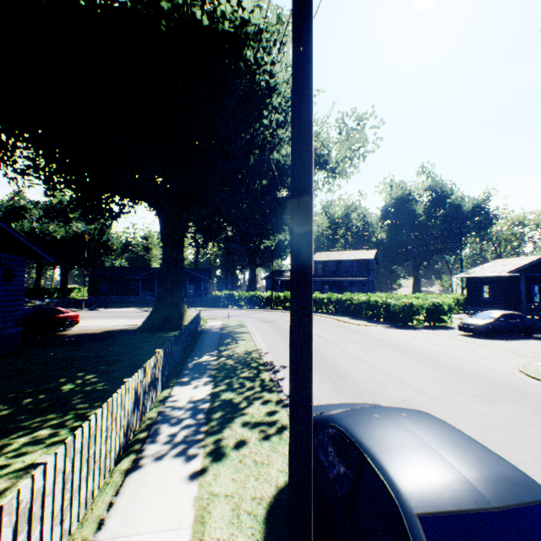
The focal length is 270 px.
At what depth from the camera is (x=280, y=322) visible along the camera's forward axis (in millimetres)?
23688

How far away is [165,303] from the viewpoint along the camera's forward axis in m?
18.9

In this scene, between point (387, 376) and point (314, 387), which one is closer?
point (314, 387)

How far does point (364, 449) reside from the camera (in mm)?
2668

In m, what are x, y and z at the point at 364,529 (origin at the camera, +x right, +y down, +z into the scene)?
(0.78, 2.15, 2.24)

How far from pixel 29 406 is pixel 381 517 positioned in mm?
8823

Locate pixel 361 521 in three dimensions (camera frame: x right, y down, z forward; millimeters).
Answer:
(776, 2141, 2311)

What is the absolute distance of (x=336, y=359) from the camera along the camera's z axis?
1183cm

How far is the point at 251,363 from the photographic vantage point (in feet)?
35.5

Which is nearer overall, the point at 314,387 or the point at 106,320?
the point at 314,387

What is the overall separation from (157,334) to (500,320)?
72.9 ft

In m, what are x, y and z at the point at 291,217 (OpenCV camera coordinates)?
(0.19, -0.49, 2.51)

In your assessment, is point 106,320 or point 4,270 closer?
point 4,270

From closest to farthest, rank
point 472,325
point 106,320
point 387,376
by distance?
1. point 387,376
2. point 472,325
3. point 106,320

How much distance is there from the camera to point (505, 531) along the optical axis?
1.90 meters

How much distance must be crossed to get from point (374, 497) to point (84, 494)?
3.83 meters

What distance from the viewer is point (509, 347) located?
47.9ft

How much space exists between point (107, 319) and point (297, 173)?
26275mm

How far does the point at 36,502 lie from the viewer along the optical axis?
8.96 feet

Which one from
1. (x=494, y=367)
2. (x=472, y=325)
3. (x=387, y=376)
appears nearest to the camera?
(x=387, y=376)

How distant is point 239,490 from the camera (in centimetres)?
409

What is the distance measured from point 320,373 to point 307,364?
832cm

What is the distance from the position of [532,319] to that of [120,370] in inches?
975
